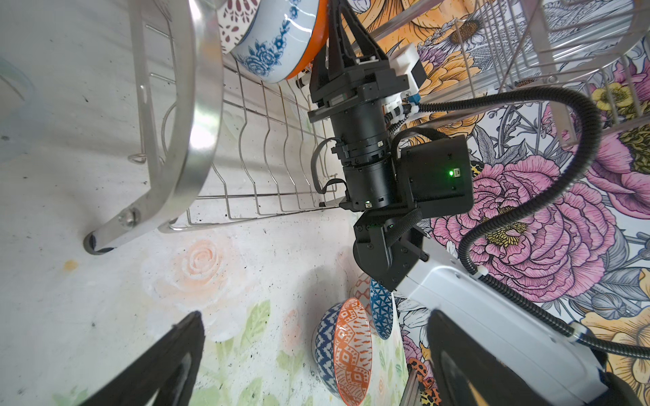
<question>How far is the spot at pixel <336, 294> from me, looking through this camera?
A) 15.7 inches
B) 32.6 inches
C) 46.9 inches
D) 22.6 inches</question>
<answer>A</answer>
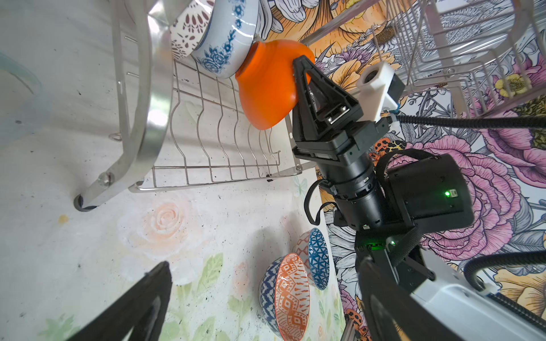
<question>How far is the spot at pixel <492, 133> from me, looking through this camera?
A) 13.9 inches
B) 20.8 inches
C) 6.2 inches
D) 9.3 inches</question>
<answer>B</answer>
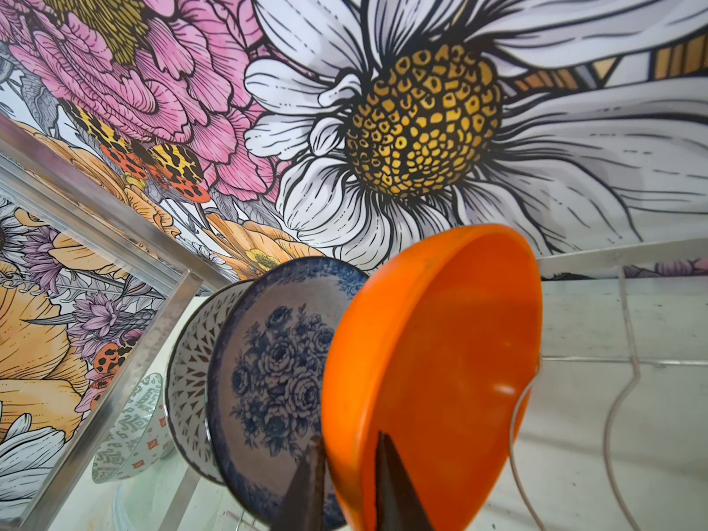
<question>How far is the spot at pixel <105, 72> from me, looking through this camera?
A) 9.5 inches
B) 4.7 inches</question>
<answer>A</answer>
